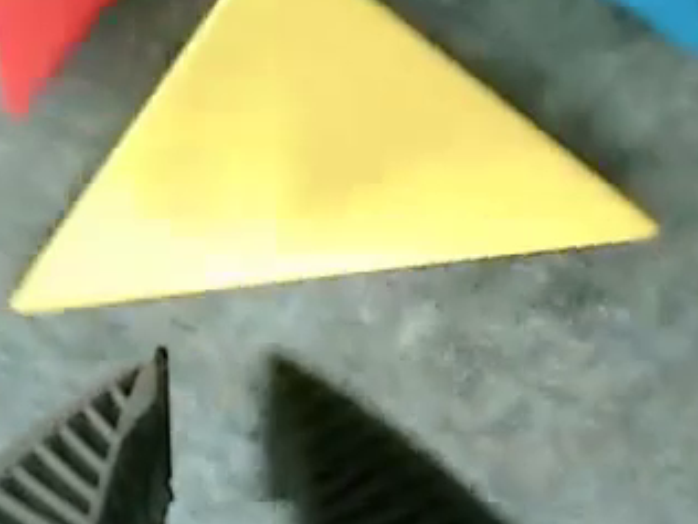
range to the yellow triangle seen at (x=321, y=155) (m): 0.14
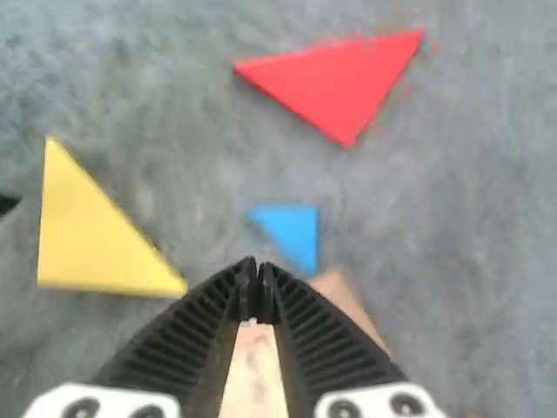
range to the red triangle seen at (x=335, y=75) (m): 0.21
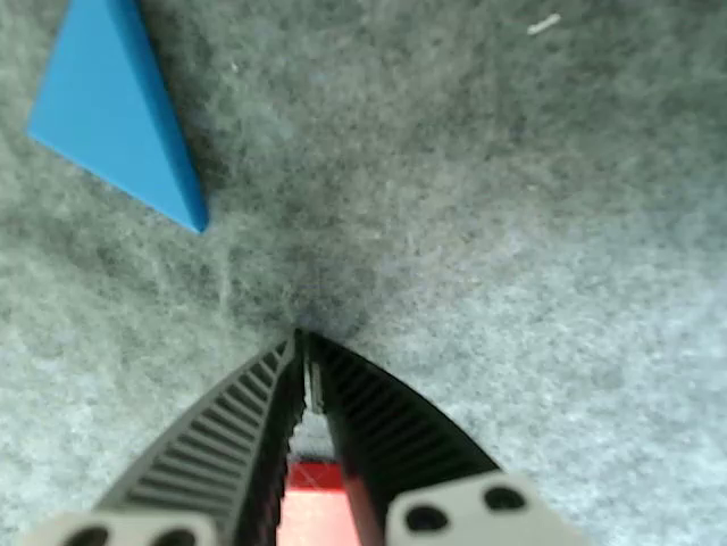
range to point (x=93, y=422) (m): 0.14
